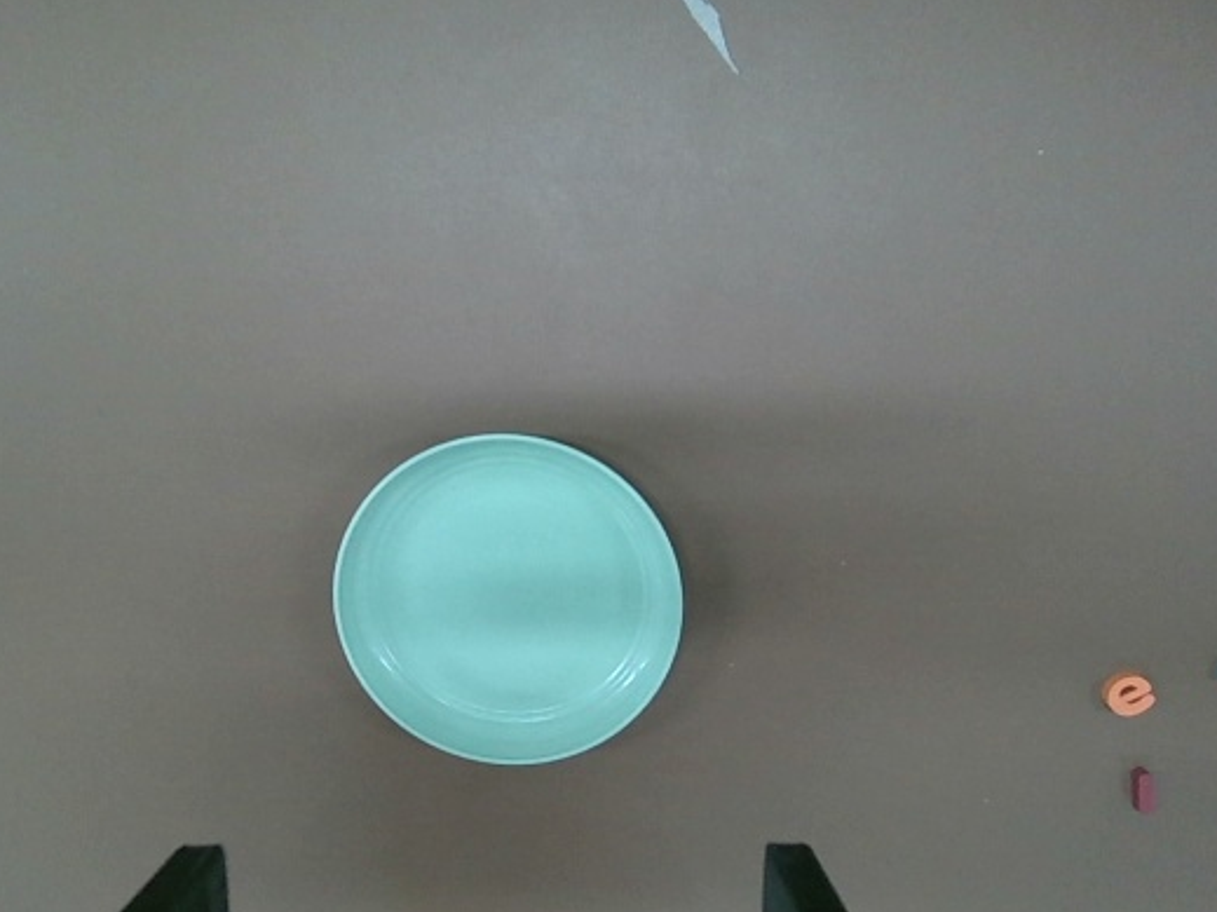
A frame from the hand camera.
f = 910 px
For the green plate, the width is 7.7 inches.
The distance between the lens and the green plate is 20.9 inches.
